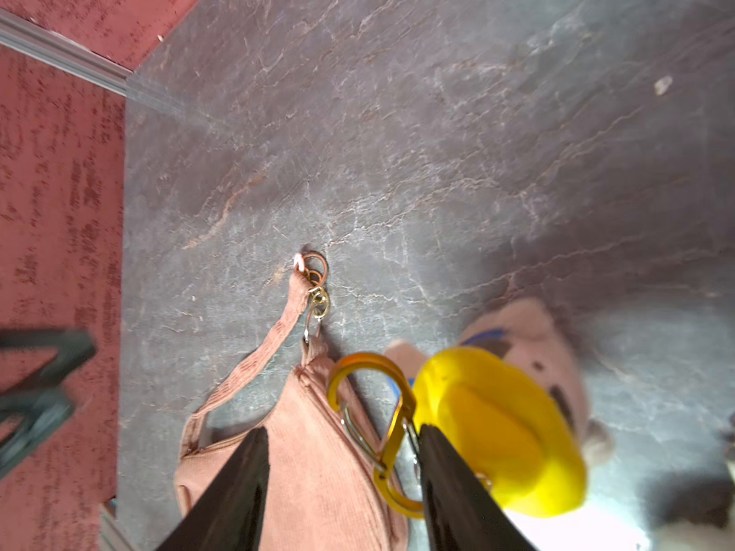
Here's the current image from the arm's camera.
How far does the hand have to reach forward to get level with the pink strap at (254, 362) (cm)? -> 17.0 centimetres
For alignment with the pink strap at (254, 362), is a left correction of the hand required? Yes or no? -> yes
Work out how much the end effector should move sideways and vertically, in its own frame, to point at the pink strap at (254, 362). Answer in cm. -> 8.5 centimetres left, 12.3 centimetres down
